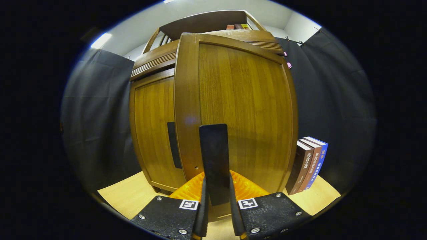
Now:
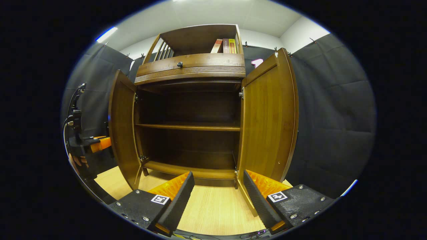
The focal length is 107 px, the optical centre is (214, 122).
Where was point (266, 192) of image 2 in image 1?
on the gripper
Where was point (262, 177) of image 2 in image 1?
on the gripper
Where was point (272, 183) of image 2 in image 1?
on the gripper
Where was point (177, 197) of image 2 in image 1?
on the gripper
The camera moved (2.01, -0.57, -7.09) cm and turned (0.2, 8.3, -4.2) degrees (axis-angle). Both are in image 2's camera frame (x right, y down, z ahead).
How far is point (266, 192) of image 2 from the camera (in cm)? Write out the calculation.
Match in image 1: it moves with the camera, so can't triangulate
Estimated depth ≈ 7.2 cm
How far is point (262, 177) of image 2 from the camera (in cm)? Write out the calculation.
Match in image 1: it moves with the camera, so can't triangulate
Estimated depth ≈ 10.3 cm
